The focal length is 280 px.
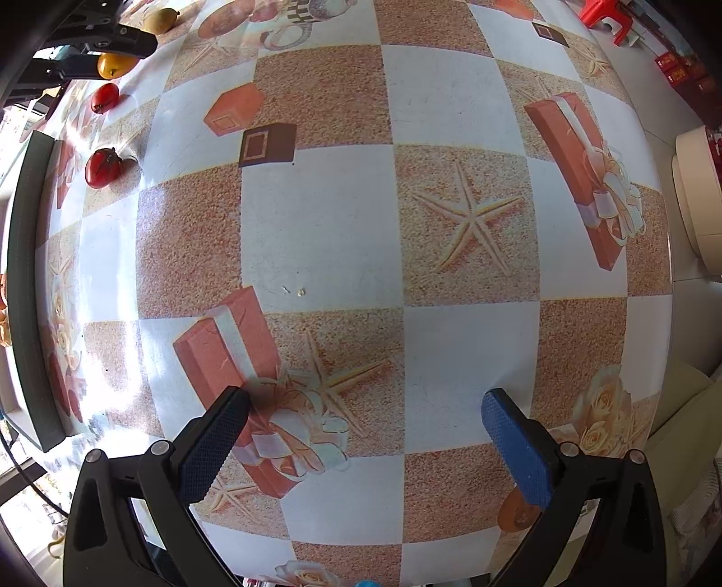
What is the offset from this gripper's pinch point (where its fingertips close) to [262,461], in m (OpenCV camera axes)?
(-0.057, 0.048, 0.000)

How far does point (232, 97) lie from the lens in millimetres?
110

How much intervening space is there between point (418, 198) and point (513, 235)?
0.163 feet

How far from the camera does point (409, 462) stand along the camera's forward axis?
0.13m

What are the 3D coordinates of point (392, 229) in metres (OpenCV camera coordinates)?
(0.012, -0.035, 0.118)

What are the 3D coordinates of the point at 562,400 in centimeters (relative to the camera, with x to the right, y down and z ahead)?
(11.5, 5.3, 12.5)

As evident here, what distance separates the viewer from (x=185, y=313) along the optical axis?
12.2cm

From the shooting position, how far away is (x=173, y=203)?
0.12 m

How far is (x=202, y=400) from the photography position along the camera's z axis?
126mm

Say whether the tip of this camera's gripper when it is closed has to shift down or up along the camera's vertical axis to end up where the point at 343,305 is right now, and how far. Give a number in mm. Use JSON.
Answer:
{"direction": "up", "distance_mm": 38}

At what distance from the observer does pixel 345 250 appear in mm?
119

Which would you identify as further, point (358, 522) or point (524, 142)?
point (358, 522)

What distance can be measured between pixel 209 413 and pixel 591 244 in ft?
0.68

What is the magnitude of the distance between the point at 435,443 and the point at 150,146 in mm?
240

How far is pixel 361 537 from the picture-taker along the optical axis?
0.438 feet

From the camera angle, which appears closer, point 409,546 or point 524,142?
point 524,142

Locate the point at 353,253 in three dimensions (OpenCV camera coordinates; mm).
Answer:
(-5, -24, 119)

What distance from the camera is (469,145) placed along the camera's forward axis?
0.370ft

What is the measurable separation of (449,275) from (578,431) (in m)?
0.14

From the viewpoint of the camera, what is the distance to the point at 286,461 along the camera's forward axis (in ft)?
0.42

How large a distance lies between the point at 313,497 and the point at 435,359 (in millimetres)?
106

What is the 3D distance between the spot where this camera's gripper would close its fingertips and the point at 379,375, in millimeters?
10

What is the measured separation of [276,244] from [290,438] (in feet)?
0.31

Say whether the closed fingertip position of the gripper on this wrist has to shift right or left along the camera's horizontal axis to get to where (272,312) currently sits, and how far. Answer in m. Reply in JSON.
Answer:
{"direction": "left", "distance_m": 0.043}

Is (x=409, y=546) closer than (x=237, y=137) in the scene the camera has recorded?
No
